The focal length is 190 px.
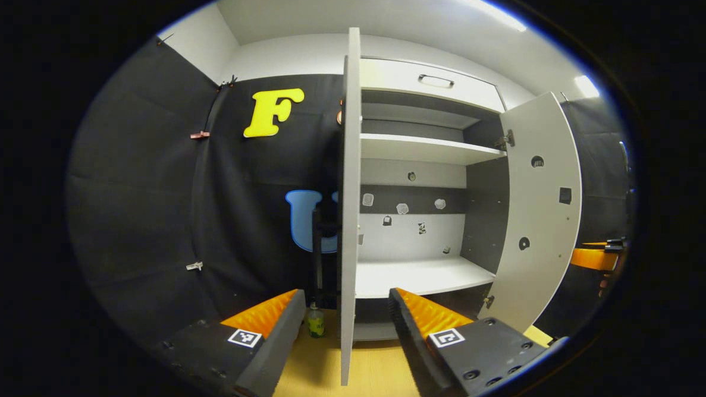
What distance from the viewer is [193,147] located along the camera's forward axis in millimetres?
655

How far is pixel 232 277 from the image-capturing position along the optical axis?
0.764 meters

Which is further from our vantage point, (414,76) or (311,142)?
(311,142)

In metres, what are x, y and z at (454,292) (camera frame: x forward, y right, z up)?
(0.631, 0.437, -0.447)

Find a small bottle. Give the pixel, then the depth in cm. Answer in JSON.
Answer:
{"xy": [316, 321], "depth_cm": 54.4}

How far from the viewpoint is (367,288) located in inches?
19.62

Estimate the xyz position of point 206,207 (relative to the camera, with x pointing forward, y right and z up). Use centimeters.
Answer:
(72.9, -71.1, -4.5)

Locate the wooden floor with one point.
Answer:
(322,378)

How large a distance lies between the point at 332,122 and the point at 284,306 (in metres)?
0.869

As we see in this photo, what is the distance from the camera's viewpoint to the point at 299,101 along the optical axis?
0.808 metres

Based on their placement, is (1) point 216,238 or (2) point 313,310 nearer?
(2) point 313,310

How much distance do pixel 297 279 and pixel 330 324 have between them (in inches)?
11.54

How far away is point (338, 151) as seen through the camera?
0.819 metres

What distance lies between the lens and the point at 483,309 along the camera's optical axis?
1.468ft

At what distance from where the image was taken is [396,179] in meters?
0.742

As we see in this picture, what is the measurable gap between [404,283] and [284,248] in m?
0.555

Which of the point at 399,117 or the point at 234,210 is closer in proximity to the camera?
the point at 399,117

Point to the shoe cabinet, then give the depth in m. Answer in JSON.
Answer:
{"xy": [423, 164], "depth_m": 0.738}

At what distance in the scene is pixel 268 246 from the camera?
0.796 m

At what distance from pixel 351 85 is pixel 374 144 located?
315mm
